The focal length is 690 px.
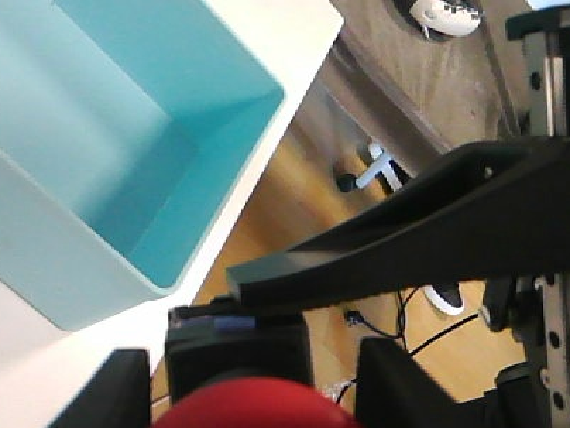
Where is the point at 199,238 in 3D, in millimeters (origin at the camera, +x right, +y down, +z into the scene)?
(-52, 15, 424)

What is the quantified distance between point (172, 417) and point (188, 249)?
1.067 ft

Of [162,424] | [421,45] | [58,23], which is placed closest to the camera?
[162,424]

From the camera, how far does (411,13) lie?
3.815ft

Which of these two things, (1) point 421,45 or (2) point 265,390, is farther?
(1) point 421,45

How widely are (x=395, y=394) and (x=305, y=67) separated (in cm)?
76.5

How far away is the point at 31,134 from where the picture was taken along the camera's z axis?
1.592ft

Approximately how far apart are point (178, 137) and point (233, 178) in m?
0.141

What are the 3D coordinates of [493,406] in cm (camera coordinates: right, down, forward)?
(15.3, 14.1, 51.6)

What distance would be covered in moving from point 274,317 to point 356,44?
921mm

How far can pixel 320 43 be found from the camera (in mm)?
891

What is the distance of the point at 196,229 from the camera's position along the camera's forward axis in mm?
441

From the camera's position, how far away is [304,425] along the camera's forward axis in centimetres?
9.8

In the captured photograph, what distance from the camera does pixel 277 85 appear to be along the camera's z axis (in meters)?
0.560

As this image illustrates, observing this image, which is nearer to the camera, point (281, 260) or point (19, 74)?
point (281, 260)

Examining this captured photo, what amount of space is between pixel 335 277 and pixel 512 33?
0.251 feet

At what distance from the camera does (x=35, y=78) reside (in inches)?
19.92

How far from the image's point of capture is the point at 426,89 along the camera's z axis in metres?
1.112

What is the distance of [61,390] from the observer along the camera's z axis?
414 millimetres

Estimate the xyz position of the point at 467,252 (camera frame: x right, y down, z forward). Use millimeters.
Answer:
(40, 8, 151)

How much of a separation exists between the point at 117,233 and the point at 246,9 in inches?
15.27

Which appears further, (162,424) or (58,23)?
(58,23)

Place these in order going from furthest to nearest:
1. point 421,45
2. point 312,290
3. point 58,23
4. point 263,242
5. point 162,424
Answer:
point 263,242 → point 421,45 → point 58,23 → point 312,290 → point 162,424
